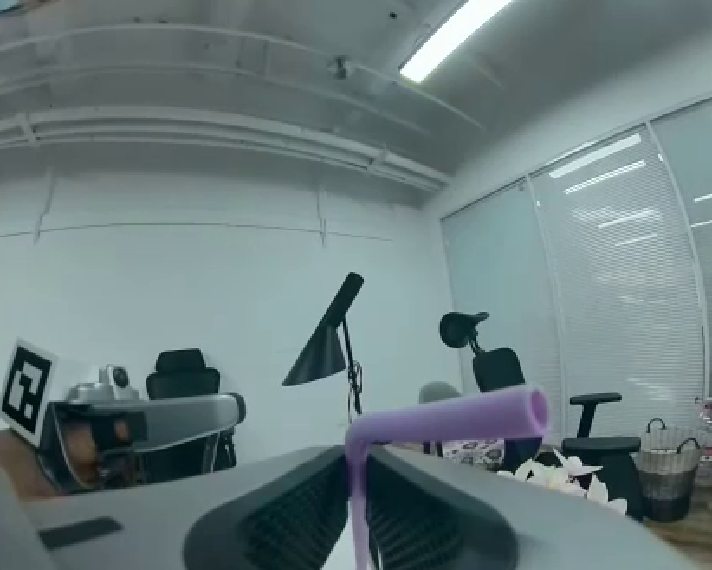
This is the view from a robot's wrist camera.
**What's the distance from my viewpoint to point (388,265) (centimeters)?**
roughly 276.3 cm

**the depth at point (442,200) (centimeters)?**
roughly 296.8 cm

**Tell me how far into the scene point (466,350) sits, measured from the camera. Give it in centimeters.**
roughly 259.5 cm

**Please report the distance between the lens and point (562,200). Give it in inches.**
roughly 70.8 in

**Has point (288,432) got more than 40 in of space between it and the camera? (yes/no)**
yes

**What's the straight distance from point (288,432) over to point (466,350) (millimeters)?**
roughly 1952 mm

